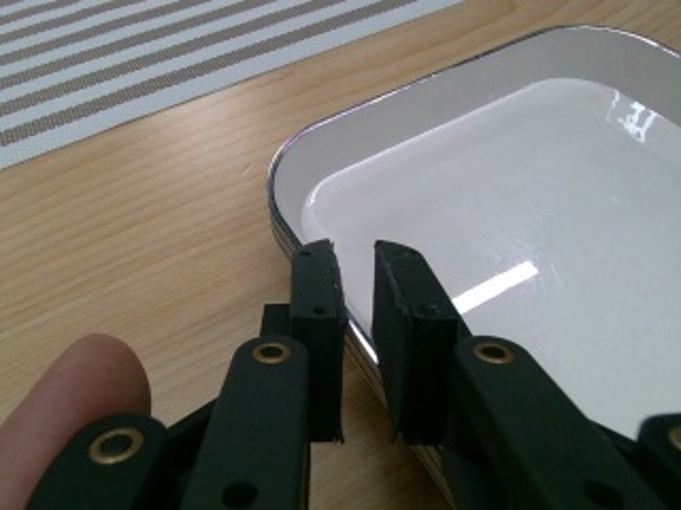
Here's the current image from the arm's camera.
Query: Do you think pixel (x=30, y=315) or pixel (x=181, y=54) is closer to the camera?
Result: Pixel (x=30, y=315).
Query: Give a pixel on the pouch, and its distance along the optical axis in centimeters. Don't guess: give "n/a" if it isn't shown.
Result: n/a
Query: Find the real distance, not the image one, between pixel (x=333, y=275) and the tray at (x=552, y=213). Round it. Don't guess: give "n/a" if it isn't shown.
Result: 11 cm.
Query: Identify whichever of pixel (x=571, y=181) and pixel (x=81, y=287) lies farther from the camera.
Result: Pixel (x=571, y=181).
